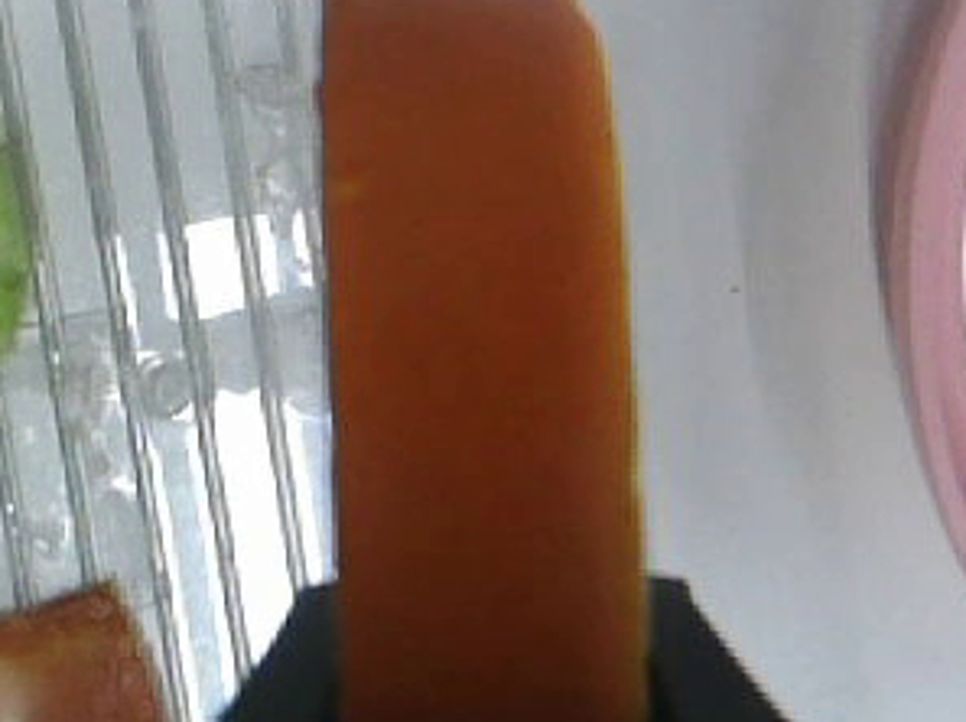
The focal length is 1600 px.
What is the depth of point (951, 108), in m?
0.24
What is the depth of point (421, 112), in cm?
9.6
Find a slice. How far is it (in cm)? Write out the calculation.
Pixel: (492, 596)
Edges: (340, 543), (639, 533)
Apparent size = sqrt((639 - 340)^2 + (543 - 533)^2) = 299 px
Real size ≈ 1.7 cm
Depth = focal length * real size / apparent size = 1600 * 1.7 / 299 = 9.1 cm
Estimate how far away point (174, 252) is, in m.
0.26
